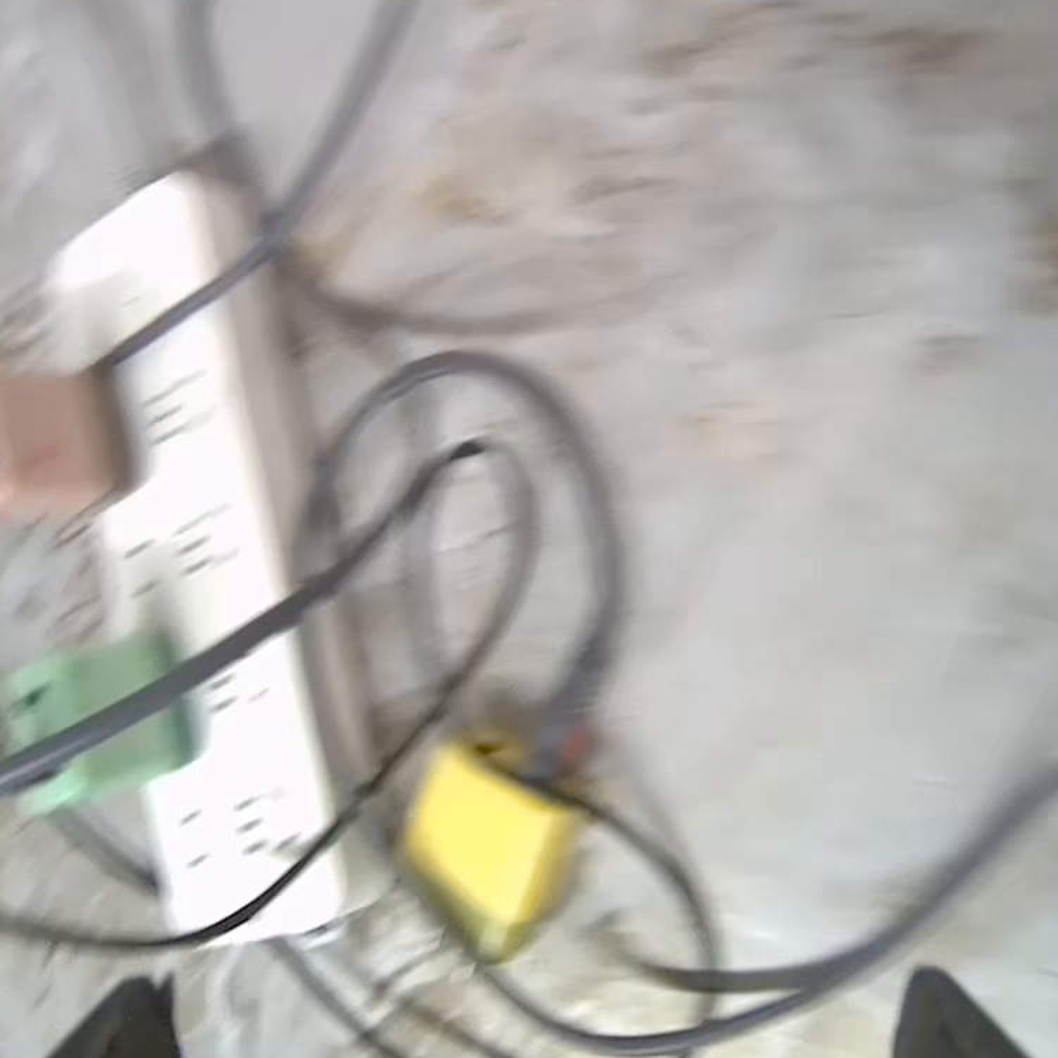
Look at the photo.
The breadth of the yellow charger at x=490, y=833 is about five centimetres.
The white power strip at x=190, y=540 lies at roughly thirty-one centimetres from the camera.
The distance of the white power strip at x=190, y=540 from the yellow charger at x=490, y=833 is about thirteen centimetres.
